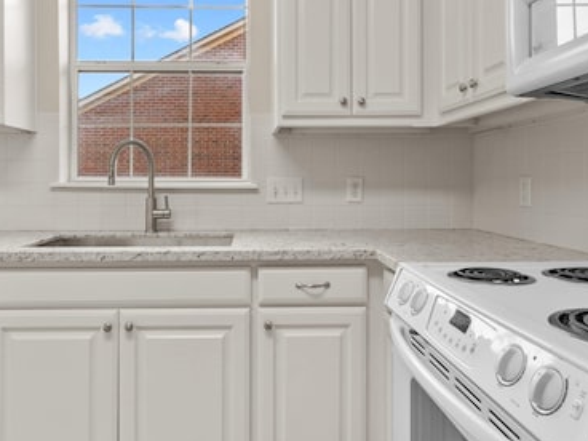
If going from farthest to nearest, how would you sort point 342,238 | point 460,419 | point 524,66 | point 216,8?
point 216,8 → point 342,238 → point 524,66 → point 460,419

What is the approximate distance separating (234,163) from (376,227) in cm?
71

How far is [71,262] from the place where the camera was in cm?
200

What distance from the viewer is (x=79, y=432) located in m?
2.01

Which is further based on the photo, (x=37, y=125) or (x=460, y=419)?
(x=37, y=125)

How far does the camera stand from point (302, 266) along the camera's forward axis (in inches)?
81.6

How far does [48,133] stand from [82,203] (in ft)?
1.11

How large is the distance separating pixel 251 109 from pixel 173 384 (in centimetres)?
130

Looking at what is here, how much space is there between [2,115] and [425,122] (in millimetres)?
1611

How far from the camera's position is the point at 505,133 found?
255 centimetres

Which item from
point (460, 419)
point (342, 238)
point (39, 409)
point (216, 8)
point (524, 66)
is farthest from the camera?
point (216, 8)

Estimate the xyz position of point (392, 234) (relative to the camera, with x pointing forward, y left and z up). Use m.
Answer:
(2.62, -0.40, -0.06)

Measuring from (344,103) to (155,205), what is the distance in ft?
2.92

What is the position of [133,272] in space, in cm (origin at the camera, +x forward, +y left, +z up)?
(201, 51, -17)

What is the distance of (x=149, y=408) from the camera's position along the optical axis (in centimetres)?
203

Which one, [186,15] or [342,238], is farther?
[186,15]

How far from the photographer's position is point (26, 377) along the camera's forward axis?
1986 mm

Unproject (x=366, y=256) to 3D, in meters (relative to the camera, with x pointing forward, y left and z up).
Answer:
(2.07, -0.23, -0.12)

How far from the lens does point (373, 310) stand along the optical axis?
6.85 feet

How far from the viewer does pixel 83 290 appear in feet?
6.55

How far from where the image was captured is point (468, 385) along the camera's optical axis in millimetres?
1039

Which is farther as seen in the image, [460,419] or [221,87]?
[221,87]

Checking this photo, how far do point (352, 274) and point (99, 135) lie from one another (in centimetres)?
144
